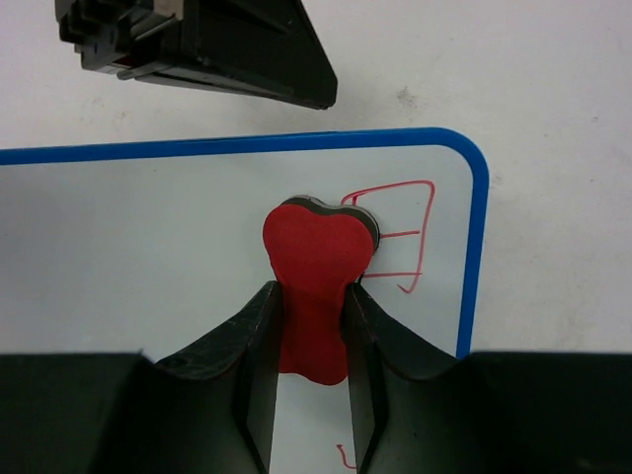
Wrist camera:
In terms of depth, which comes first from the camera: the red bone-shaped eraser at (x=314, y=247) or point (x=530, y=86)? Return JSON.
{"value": "red bone-shaped eraser at (x=314, y=247)"}

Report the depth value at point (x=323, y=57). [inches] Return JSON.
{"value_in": 6.4}

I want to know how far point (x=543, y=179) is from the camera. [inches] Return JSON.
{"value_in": 11.1}

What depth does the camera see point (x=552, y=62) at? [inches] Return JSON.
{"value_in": 11.9}

